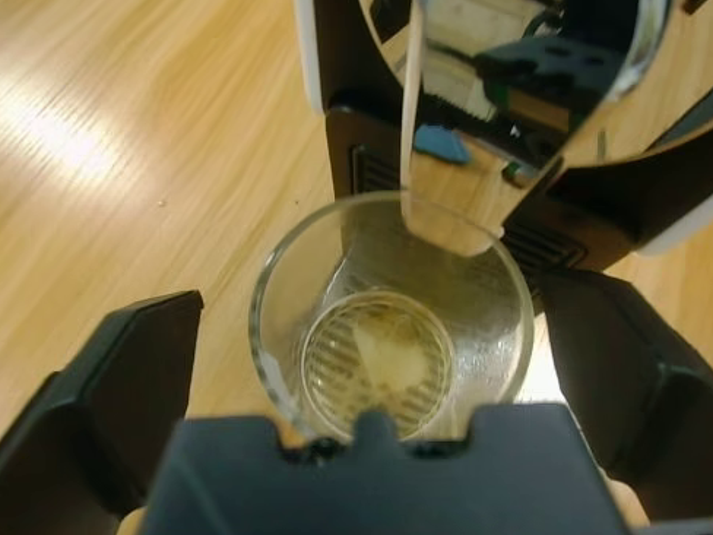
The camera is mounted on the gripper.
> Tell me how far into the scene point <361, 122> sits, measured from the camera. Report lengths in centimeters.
I'd estimate 11.2 centimeters.
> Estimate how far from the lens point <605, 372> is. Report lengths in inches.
It's about 3.5 inches away.
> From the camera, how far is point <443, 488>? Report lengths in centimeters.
4.7 centimeters.
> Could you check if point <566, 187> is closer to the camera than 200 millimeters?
yes
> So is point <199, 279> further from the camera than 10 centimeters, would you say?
yes
